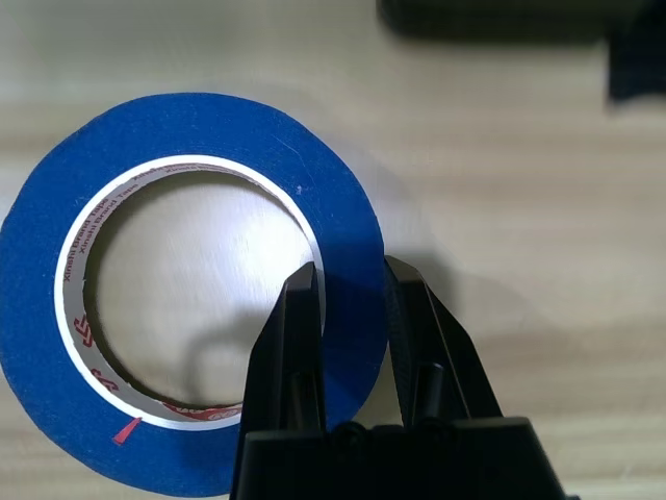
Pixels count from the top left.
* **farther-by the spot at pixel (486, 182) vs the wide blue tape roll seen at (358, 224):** 3.0 centimetres
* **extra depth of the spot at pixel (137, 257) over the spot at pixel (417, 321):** 5.7 centimetres
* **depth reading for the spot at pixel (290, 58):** 16.2 centimetres
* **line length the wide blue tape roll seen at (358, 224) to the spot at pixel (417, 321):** 4.3 centimetres
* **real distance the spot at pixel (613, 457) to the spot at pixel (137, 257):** 21.0 centimetres
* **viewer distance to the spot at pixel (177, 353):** 15.7 centimetres
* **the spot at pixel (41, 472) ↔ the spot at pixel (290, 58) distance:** 19.0 centimetres
